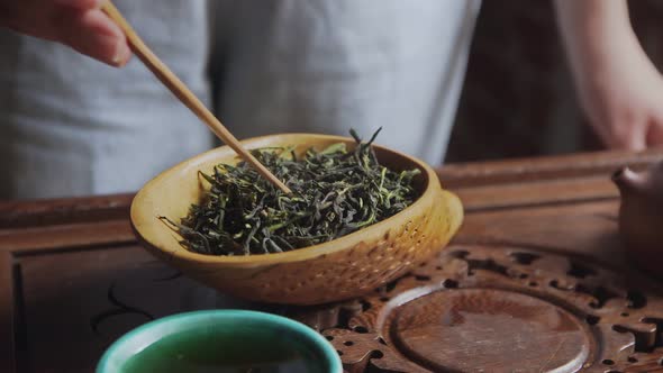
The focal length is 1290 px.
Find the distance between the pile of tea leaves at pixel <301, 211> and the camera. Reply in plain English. The camera is 56.0 centimetres from the pile of tea leaves at pixel <301, 211>.
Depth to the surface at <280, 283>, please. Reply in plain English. Its depth is about 52.4 centimetres.
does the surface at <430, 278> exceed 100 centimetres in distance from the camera No
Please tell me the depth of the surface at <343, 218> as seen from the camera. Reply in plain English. I'd estimate 55.8 centimetres.
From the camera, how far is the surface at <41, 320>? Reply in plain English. Approximately 56.4 centimetres.
